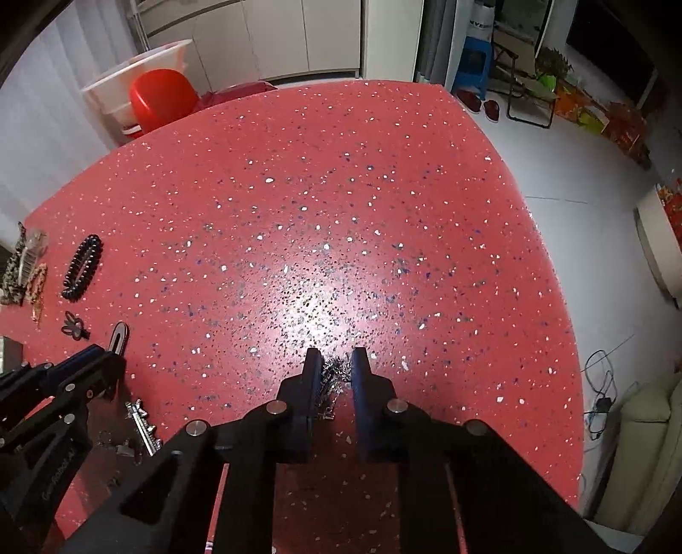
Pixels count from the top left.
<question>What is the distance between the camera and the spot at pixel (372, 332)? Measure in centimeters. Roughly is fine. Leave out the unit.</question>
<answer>13</answer>
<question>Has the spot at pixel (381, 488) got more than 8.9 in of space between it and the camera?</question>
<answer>No.</answer>
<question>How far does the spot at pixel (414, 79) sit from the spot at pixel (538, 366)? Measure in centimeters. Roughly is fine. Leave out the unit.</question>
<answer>165</answer>
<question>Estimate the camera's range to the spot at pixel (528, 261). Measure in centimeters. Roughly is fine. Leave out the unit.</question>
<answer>15</answer>
